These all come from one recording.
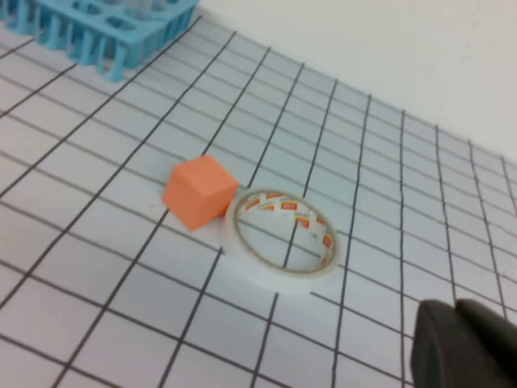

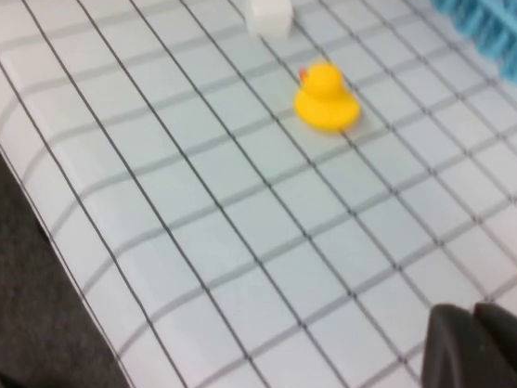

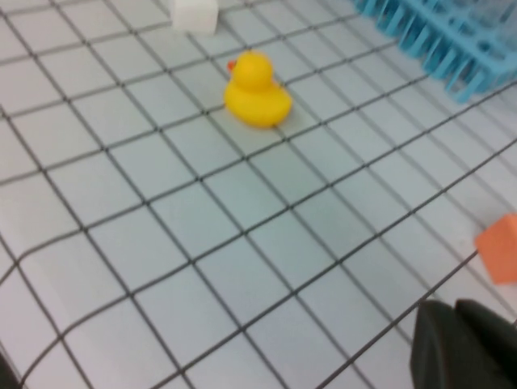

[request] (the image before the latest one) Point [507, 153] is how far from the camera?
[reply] approx. 0.449 metres
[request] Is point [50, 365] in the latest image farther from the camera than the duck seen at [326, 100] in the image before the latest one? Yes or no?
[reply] no
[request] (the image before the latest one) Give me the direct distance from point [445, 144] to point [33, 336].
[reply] approx. 0.932 metres
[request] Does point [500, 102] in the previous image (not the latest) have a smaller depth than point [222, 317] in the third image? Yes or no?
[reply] no
